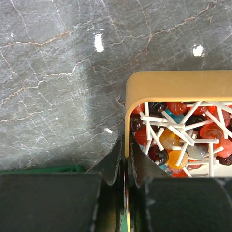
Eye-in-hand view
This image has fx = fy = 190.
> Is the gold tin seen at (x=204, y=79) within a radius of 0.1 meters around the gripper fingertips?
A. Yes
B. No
A
